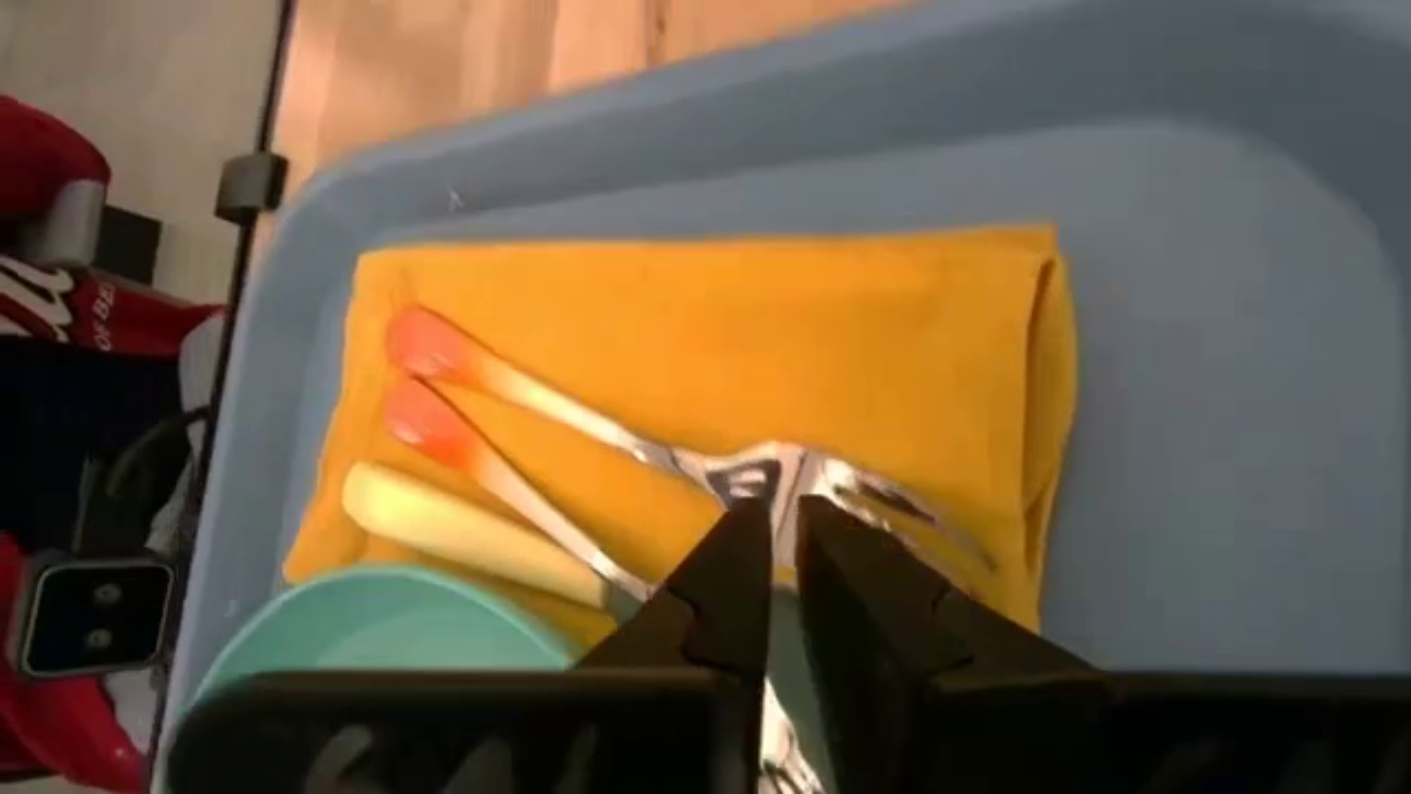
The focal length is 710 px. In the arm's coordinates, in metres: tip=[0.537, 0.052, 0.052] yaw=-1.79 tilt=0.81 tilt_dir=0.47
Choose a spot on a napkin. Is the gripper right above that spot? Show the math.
Napkin: at (927, 356)
Where the gripper would land: (877, 532)
Offset right in the image ~ 0.017 m
Offset up in the image ~ 0.030 m
Image right, in the arm's axes = (cos(yaw), sin(yaw)) = (cos(-1.79), sin(-1.79)) = (-0.217, -0.976)
Image up, in the arm's axes = (-sin(yaw), cos(yaw)) = (0.976, -0.217)
Move = offset right * image right + offset up * image up = 0.017 * (-0.217, -0.976) + 0.030 * (0.976, -0.217) = (0.026, -0.023) m
New position = tip + move = (0.537, 0.052) + (0.026, -0.023) = (0.563, 0.029) m
Distance to move = sqrt(0.026**2 + (-0.023)**2) = 0.035 m
Lined up (within 0.02 m)? 0.035 >= 0.02, so no
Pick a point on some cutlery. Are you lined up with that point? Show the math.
Cutlery: at (664, 451)
Where the gripper would land: (877, 532)
Offset right in the image ~ -0.049 m
Offset up in the image ~ 0.020 m
Image right, in the arm's axes = (cos(yaw), sin(yaw)) = (cos(-1.79), sin(-1.79)) = (-0.217, -0.976)
Image up, in the arm's axes = (-sin(yaw), cos(yaw)) = (0.976, -0.217)
Move = offset right * image right + offset up * image up = -0.049 * (-0.217, -0.976) + 0.020 * (0.976, -0.217) = (0.030, 0.043) m
New position = tip + move = (0.537, 0.052) + (0.030, 0.043) = (0.567, 0.095) m
Distance to move = sqrt(0.030**2 + 0.043**2) = 0.052 m
Lined up (within 0.02 m)? 0.052 >= 0.02, so no
